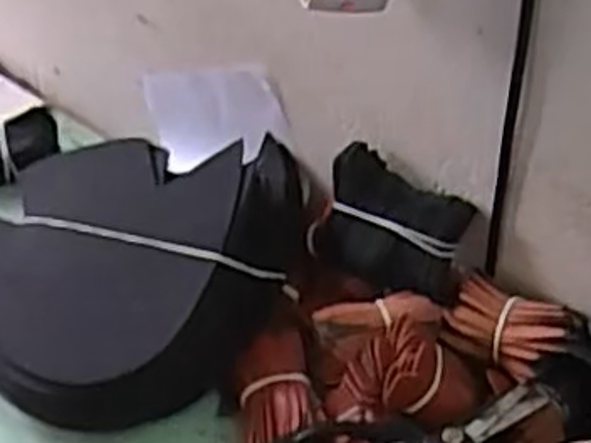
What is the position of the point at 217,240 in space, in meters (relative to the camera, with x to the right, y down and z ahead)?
(-0.046, 0.012, 0.612)

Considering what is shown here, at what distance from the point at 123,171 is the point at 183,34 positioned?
0.128 metres

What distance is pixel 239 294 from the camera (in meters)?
0.635

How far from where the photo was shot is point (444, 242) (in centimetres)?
61.9

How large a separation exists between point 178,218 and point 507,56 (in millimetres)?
226

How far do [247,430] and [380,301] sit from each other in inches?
4.49

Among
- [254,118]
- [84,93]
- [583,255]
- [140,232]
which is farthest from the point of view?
[84,93]

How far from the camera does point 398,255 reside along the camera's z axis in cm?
62.2

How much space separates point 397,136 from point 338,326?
0.130 m

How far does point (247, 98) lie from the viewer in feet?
2.344

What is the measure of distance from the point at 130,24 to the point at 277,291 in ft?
0.783

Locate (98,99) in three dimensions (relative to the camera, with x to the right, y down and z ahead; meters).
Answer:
(-0.157, -0.098, 0.835)

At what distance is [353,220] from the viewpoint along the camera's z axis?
640 mm

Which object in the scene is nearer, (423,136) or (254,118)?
(423,136)

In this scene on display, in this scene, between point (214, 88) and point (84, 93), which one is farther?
point (84, 93)

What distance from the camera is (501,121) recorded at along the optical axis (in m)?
0.580

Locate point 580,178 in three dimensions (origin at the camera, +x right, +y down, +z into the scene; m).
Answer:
(0.161, -0.025, 0.555)

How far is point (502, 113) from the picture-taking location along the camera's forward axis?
0.577m

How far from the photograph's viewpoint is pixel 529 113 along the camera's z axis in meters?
0.557

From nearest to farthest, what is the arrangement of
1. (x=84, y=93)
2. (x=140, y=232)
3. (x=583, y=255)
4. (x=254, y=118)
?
(x=583, y=255) → (x=140, y=232) → (x=254, y=118) → (x=84, y=93)

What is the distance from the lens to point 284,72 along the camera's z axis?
0.678 m

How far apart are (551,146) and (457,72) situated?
0.071 m

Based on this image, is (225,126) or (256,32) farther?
(225,126)
